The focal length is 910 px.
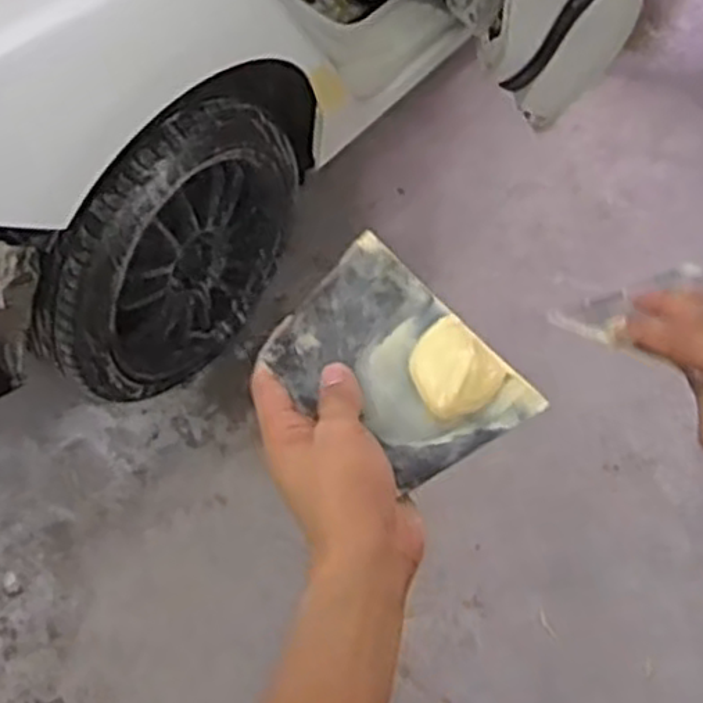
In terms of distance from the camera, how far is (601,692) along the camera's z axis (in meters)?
1.621

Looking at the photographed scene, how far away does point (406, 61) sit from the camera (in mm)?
2047

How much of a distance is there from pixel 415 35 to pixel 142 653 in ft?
4.767

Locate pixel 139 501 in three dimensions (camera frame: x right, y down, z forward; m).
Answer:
(-0.417, 0.294, 1.790)

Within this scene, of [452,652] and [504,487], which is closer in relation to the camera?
[452,652]

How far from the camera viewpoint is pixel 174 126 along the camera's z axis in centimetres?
149.9

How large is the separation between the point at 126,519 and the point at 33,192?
74.2cm

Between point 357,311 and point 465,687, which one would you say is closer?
point 357,311

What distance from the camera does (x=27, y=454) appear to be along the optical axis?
73.06 inches

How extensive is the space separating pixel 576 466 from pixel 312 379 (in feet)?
4.923

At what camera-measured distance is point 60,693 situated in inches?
61.75

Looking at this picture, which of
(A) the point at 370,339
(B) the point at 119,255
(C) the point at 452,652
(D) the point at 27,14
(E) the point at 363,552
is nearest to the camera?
(E) the point at 363,552

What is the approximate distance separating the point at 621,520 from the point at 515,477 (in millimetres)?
232

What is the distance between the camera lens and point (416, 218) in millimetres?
2326

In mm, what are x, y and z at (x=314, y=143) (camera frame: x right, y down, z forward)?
(-76, -425, 1876)

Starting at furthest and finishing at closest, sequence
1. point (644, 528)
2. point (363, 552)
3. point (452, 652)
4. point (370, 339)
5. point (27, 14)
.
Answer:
point (644, 528) > point (452, 652) > point (27, 14) > point (370, 339) > point (363, 552)

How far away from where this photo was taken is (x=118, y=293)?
5.079ft

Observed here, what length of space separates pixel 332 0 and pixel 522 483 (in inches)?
46.45

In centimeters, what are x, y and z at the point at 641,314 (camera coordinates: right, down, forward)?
(16.5, -2.1, 52.3)

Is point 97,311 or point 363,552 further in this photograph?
point 97,311

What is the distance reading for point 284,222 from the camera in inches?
75.63

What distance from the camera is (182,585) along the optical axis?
1717 millimetres

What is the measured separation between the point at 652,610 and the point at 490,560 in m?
0.374
